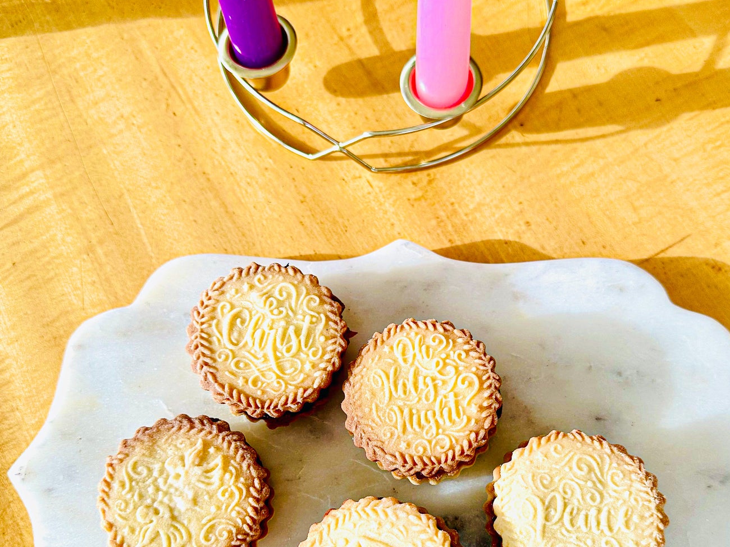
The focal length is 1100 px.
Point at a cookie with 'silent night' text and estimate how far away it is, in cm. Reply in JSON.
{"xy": [423, 399], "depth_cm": 45.5}
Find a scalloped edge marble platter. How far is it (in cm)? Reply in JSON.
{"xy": [317, 463], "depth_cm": 48.3}
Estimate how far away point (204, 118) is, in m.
0.532
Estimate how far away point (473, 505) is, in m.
0.479
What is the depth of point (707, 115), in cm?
52.7
